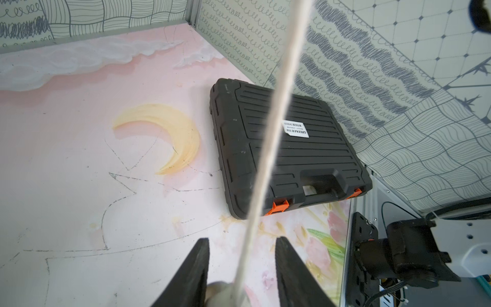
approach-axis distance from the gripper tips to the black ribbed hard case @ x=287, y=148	25.0 cm.
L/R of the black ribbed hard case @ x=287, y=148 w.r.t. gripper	Right.
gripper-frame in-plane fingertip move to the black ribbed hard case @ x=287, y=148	Right: 9.1 cm / down: 6.9 cm.
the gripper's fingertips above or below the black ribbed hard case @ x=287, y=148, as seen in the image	Below.
